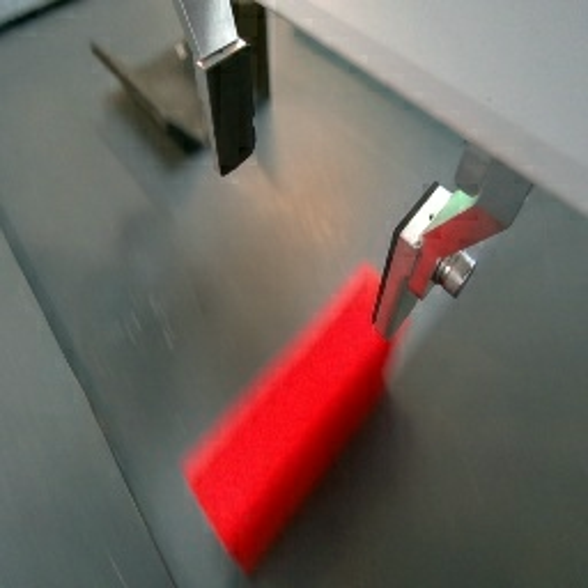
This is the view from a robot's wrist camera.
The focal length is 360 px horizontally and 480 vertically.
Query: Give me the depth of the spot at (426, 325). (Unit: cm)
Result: 22.1cm.
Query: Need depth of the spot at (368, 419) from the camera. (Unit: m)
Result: 0.195m.
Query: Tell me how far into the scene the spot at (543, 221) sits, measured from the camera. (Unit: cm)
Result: 25.5cm.
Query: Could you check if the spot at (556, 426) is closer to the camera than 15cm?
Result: No.
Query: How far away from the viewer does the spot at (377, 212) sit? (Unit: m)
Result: 0.265m.
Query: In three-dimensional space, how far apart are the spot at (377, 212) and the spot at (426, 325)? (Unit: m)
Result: 0.077m.
